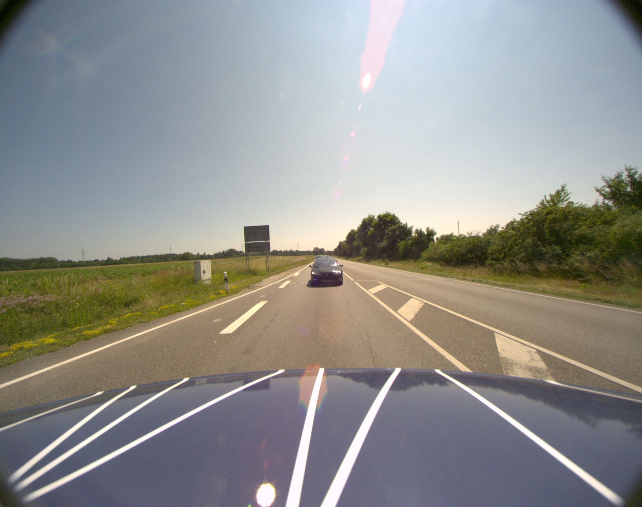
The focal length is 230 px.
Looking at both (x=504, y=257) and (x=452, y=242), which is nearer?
(x=504, y=257)

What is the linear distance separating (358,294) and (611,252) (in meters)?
11.6

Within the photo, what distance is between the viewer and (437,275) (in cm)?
1522

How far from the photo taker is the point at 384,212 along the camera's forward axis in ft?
161

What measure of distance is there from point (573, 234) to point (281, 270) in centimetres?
2370

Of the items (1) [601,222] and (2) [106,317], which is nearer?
(2) [106,317]

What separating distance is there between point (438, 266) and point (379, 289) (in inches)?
479

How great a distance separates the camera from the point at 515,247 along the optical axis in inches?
605

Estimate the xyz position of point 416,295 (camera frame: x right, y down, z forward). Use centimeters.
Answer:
(359, 151, 862)

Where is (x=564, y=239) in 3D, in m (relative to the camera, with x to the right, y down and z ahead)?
(13.44, -0.91, 12.53)

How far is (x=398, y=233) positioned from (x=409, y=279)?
84.4ft

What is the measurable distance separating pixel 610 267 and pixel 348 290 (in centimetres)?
1190

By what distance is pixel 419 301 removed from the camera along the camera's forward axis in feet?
25.2

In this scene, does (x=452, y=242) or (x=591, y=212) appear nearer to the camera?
(x=591, y=212)

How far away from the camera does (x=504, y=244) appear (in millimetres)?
15347

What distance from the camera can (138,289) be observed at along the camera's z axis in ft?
33.4

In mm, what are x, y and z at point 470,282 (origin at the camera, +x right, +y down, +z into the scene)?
(7784, 1366, 11841)

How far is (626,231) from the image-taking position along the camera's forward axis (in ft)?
31.8

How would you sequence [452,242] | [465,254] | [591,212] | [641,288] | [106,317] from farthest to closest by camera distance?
1. [452,242]
2. [465,254]
3. [591,212]
4. [641,288]
5. [106,317]

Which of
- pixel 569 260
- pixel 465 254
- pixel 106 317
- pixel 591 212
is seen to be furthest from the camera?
pixel 465 254

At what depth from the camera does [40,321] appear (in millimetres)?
6575

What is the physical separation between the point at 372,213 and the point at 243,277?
44.9 meters

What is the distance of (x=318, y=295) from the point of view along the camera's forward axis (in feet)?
30.5
